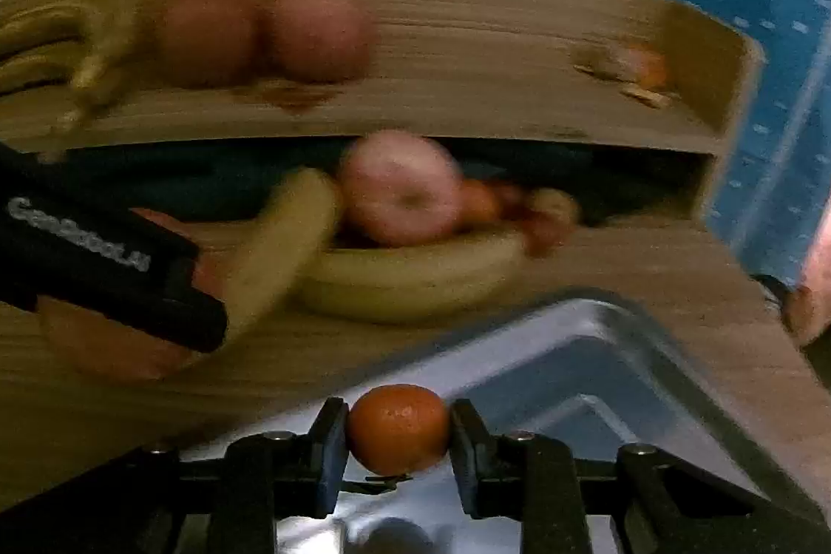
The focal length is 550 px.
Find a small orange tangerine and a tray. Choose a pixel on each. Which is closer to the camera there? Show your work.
Small orange tangerine: at (399, 430), depth: about 12.5 cm
Tray: at (541, 349), depth: about 26.1 cm
Depths: 12.5 < 26.1
Answer: small orange tangerine
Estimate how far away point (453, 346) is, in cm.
24.5
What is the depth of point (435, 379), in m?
0.237
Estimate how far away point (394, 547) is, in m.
0.186
